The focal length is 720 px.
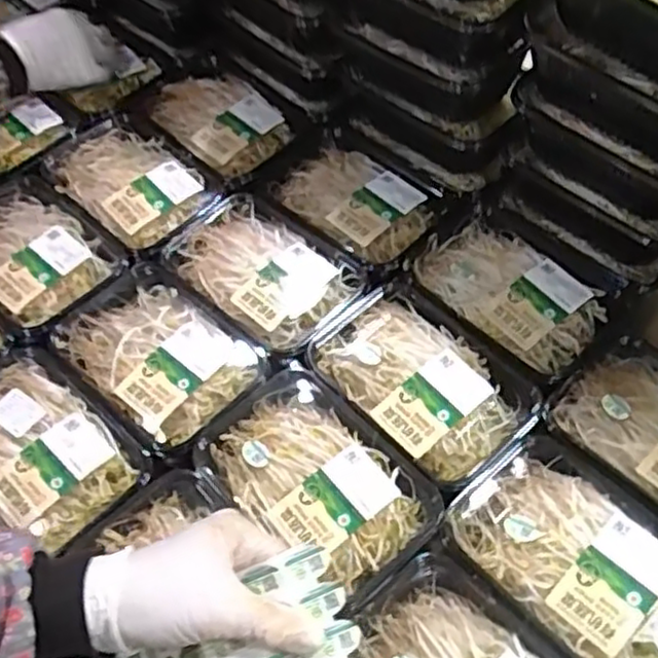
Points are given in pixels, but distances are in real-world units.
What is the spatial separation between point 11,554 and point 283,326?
0.335 m

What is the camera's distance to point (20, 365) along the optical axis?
0.634m

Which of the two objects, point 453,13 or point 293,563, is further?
point 453,13

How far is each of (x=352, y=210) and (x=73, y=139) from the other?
31.9 cm

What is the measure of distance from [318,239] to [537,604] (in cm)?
38.0

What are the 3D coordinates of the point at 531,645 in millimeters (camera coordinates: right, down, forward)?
(137, 215, 477)

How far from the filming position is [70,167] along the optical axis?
30.19 inches

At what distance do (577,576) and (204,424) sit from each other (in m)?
0.310

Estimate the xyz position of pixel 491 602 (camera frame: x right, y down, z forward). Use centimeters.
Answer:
(11.4, 19.2, 49.4)

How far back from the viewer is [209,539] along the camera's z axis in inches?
14.95

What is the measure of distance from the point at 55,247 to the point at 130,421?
204mm

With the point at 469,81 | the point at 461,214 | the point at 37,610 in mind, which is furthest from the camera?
the point at 461,214

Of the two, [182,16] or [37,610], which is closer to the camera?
[37,610]

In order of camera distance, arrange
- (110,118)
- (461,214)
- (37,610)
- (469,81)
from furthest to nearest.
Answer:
(110,118)
(461,214)
(469,81)
(37,610)

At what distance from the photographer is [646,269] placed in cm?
65.2

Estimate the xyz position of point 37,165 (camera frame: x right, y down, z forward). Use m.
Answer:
(-0.298, -0.166, 0.762)

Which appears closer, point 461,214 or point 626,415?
point 626,415

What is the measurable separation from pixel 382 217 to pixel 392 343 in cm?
14.4

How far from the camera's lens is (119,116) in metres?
0.809

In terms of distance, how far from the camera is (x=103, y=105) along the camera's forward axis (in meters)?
0.817

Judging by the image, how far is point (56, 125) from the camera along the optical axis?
79.4cm

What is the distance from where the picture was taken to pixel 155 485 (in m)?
0.560

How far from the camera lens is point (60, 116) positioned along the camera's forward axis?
31.50 inches
